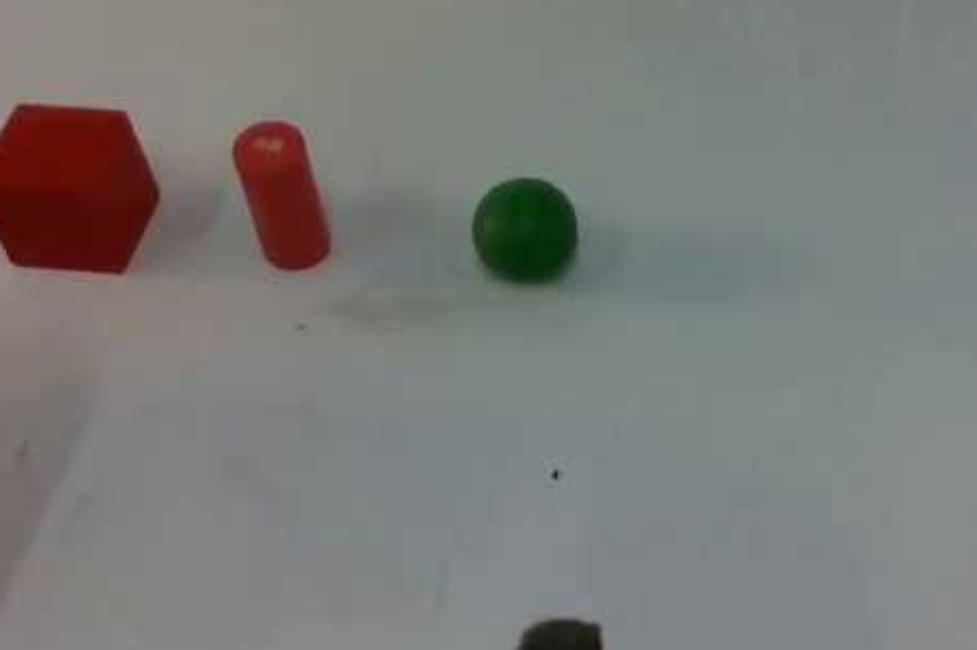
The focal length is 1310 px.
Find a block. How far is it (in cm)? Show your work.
Location: (65, 188)
Endpoints: (59, 267), (71, 108)
Apparent span = sqrt((71 - 59)^2 + (267 - 108)^2) = 159 px
True span ≈ 6.7 cm
Depth = focal length * true span / apparent span = 1310 * 6.7 / 159 = 55.2 cm
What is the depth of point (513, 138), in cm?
62.2
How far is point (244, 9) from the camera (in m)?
0.683
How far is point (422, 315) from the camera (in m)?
0.549
